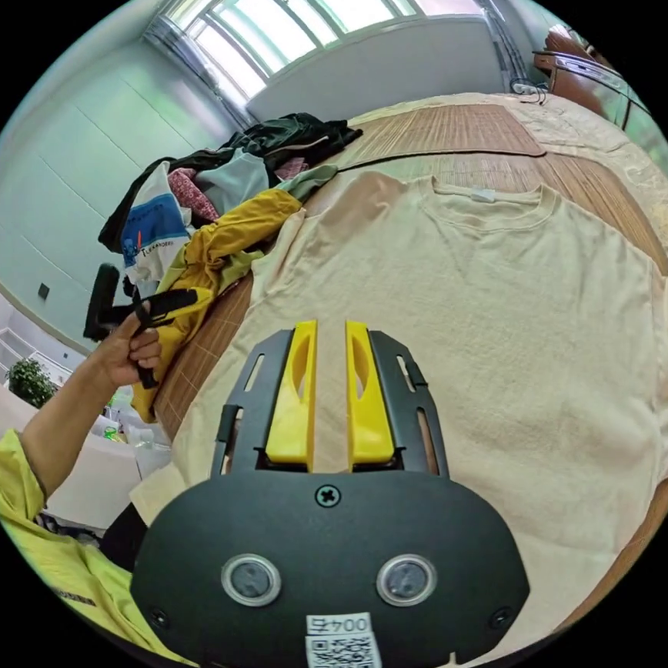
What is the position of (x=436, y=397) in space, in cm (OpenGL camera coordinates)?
(8.5, -5.2, -16.1)

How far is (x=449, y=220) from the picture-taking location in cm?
23.7

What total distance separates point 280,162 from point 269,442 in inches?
31.53

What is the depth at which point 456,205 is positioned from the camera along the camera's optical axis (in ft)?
0.795

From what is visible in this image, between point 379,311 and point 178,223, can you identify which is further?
point 178,223

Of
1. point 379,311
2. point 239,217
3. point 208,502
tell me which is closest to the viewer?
point 208,502

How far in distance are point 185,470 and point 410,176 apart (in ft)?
2.080

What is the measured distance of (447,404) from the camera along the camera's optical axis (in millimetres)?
155

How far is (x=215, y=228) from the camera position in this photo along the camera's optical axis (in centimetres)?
39.1

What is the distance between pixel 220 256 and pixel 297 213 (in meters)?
0.191

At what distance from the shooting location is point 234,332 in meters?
0.345

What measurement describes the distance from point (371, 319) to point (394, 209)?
0.197m

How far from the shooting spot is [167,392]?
373 millimetres

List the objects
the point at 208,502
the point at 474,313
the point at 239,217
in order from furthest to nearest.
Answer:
1. the point at 239,217
2. the point at 474,313
3. the point at 208,502

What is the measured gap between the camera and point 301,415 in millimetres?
70

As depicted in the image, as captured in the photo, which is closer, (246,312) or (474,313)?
(474,313)

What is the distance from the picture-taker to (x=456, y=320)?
0.181 meters

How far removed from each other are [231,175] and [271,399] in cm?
66.7

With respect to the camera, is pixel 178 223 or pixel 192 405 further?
pixel 178 223

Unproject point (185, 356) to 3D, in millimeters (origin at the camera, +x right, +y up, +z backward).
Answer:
(-324, -49, -402)

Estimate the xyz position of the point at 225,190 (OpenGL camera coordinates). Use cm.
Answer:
(-30.1, 40.2, -47.7)

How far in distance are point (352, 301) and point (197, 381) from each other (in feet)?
0.998

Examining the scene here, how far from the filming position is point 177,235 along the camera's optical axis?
0.443 meters
